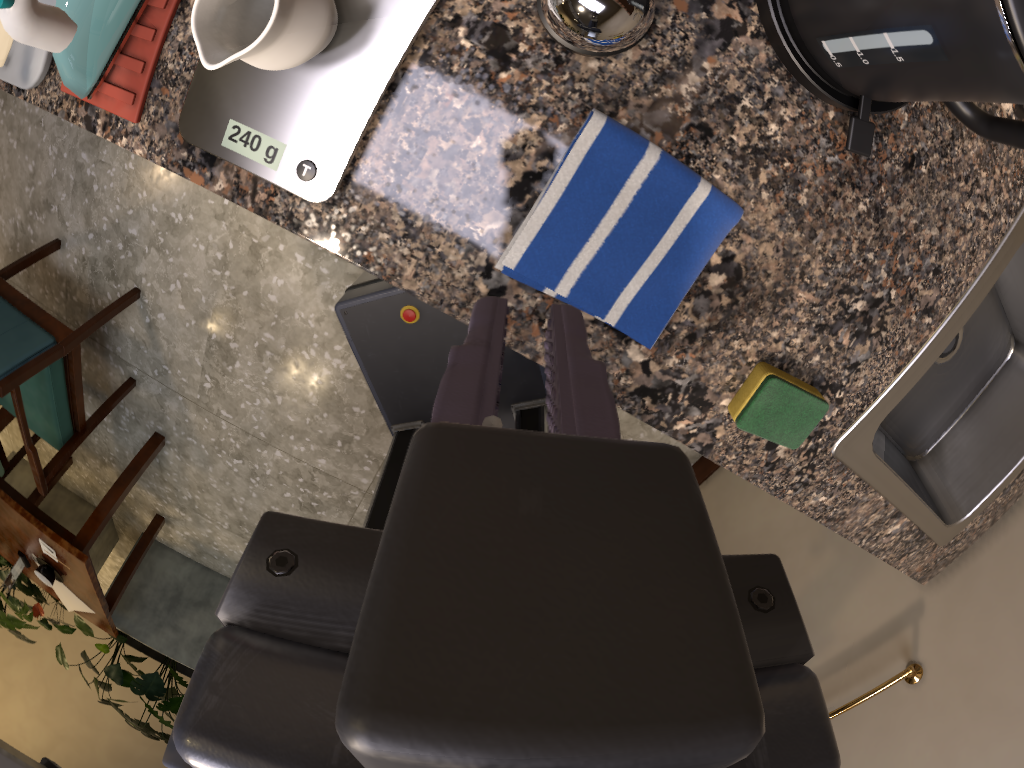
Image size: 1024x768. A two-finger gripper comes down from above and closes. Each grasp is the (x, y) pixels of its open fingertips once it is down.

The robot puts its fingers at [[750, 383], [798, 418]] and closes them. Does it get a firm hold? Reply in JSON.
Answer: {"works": false, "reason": "too_narrow"}

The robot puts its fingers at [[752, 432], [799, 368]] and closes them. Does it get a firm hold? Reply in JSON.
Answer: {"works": true}

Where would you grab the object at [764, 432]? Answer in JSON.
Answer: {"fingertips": [[733, 425], [787, 360]]}

